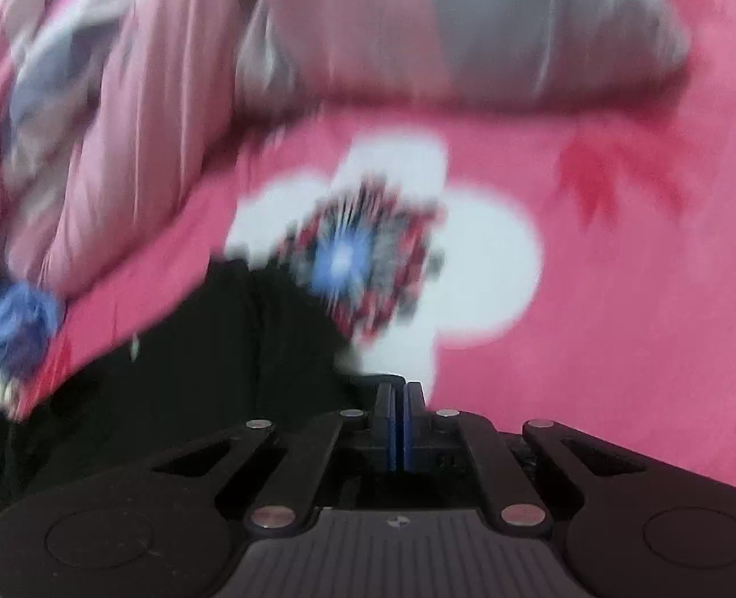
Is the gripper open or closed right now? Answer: It's closed.
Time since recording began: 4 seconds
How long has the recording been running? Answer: 4 seconds
For the log: distance between the surface at (145, 238) and the surface at (474, 383)? Answer: About 14.4 inches.
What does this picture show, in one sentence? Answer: It shows a black gripper above a pink floral sheet with some black fabric and pink and grey bedding on it.
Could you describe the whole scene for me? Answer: A black gripper is held over a pink sheet with a large white flower print that has a blue centre. Black fabric lies on the left, with something blue and bunched up at the left edge. Soft pink and grey bedding is piled along the top, and the picture is a bit blurry.
What distance separates the bed seen at (660, 328) from the camera? Answer: 6.5 inches or so.
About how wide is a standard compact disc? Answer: A standard compact disc is about 12 centimetres across.
